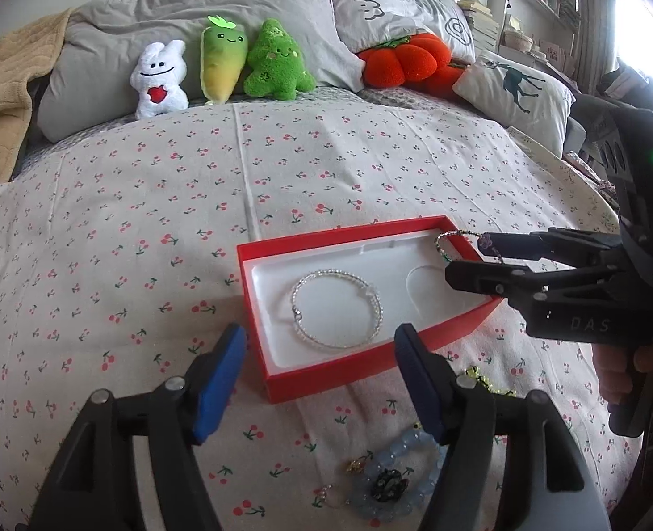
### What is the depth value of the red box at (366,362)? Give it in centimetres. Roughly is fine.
15 cm

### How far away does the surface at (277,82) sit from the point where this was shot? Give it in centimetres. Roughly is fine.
47 cm

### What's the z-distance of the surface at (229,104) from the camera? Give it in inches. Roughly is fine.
15 in

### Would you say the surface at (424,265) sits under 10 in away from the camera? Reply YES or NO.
YES

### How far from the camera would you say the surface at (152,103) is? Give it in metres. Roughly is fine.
0.38 m

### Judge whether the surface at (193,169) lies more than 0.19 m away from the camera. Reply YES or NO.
YES

